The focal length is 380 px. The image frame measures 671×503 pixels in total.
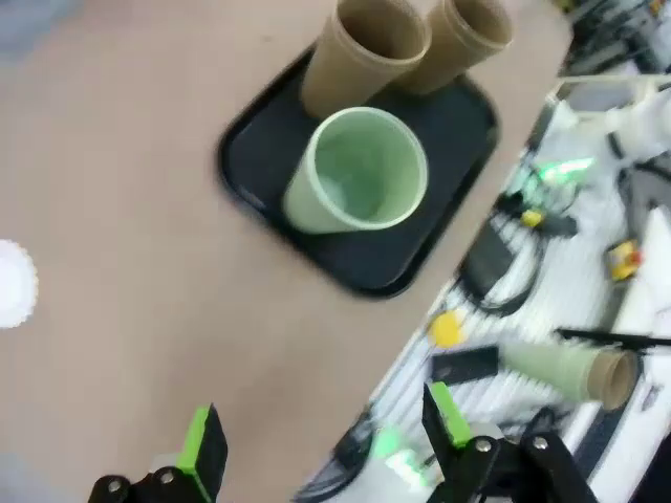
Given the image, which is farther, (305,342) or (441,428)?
(305,342)

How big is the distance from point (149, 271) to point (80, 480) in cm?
27.1

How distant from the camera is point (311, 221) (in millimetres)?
316

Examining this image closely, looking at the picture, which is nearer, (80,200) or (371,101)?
(80,200)

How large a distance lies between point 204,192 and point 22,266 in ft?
0.711

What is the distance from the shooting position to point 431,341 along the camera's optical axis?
0.596m

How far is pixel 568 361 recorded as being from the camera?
496 millimetres

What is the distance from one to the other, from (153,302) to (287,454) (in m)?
0.223

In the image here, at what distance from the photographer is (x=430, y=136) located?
44.7 centimetres

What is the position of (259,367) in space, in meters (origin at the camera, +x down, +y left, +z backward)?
(0.115, 0.073, -0.383)

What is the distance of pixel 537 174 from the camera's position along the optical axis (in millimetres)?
690

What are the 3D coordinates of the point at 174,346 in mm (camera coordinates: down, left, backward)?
(90, 157, -357)

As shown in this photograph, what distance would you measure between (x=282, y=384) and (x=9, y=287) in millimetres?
318

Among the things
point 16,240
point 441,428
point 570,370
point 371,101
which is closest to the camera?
point 441,428

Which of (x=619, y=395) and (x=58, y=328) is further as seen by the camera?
(x=619, y=395)

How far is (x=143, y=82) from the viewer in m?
0.343

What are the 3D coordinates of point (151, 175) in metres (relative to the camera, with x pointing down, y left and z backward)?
(-0.083, 0.179, -0.349)

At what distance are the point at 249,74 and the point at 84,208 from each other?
0.226 m

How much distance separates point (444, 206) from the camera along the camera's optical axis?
44.9 centimetres

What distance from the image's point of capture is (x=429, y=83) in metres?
0.413

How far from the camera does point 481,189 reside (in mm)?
467

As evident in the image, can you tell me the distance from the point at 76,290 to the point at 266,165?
23.8cm

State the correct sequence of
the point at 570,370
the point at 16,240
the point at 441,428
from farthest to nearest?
1. the point at 570,370
2. the point at 16,240
3. the point at 441,428
